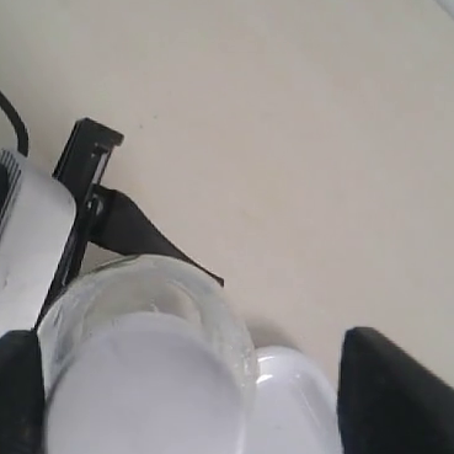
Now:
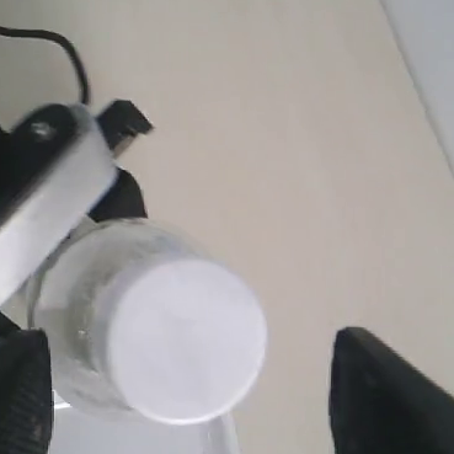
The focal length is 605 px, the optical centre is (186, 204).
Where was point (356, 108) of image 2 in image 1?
[342, 25]
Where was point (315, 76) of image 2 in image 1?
[287, 10]
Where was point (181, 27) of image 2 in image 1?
[132, 18]
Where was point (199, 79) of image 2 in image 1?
[169, 62]
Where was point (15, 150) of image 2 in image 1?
out of view
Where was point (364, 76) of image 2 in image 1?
out of view
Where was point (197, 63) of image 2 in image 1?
[161, 47]
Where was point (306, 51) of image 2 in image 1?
out of view
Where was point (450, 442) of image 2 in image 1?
on the gripper
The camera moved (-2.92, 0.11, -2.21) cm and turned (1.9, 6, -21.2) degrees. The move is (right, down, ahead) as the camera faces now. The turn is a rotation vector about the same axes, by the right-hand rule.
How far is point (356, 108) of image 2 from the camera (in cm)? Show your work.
Same point in image 1: (342, 25)
Lens distortion: small
Corrected for the turn = (342, 25) rotated by (-1.9, -6, 21.2) degrees = (325, 105)
Disparity in x = 325 - 356 = -31 px
Pixels from centre = 325 - 186 = 139 px
Depth = (focal length · move right - pixels from centre · move ahead) / disparity = (605 · (-2.92) - 139 · (-2.21)) / (-31) = (-1766.6 - (-307.19)) / (-31) = -1459.41 / (-31) = 47.1 cm
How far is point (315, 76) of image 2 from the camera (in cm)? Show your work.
Same point in image 1: (287, 10)
Lens distortion: small
Corrected for the turn = (287, 10) rotated by (-1.9, -6, 21.2) degrees = (281, 71)
Disparity in x = 281 - 315 = -34 px
Pixels from centre = 281 - 186 = 95 px
Depth = (focal length · move right - pixels from centre · move ahead) / disparity = (605 · (-2.92) - 95 · (-2.21)) / (-34) = (-1766.6 - (-209.95)) / (-34) = -1556.65 / (-34) = 45.8 cm
